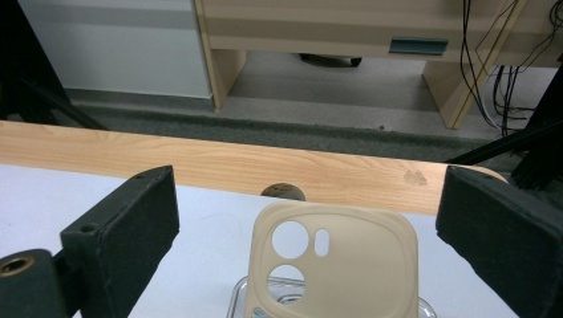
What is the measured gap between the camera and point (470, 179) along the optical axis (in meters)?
0.078

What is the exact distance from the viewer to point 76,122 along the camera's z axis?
4.584ft

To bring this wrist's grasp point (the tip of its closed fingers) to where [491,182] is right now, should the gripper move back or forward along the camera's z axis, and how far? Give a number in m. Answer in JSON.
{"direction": "back", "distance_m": 0.036}

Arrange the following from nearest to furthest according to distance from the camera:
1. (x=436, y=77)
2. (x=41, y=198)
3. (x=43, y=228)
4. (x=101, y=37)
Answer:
(x=43, y=228) < (x=41, y=198) < (x=101, y=37) < (x=436, y=77)

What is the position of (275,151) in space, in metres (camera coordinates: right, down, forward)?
(-0.006, -0.009, 0.363)

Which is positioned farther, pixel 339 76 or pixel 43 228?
pixel 339 76

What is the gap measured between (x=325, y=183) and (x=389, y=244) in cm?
18.3

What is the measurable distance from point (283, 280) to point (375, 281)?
46 mm

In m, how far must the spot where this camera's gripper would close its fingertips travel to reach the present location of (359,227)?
0.050

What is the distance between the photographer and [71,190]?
0.294 metres

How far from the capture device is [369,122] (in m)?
1.437

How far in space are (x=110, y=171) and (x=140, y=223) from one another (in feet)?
1.067

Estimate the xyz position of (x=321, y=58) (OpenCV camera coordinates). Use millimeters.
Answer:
(282, -682, 1969)

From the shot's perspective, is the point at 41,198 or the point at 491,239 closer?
the point at 491,239

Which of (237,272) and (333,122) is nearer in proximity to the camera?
(237,272)

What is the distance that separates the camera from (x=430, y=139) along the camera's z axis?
1.338 m

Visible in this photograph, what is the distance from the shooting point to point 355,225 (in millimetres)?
142

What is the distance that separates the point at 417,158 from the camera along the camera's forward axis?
1253mm

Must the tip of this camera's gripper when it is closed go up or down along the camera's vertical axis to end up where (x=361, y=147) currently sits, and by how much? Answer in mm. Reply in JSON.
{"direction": "up", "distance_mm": 55}

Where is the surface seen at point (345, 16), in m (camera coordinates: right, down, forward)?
(0.257, -0.560, 1.130)

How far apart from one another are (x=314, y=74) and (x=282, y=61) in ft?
0.911

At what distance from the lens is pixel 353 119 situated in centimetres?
145.6

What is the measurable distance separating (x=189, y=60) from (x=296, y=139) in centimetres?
62.5

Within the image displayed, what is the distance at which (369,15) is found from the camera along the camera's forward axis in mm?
1110

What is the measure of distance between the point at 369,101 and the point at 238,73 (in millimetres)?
812

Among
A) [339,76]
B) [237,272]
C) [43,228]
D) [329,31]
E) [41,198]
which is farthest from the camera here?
[339,76]

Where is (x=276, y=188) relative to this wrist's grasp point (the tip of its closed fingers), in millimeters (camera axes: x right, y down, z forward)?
(-13, 27, 208)
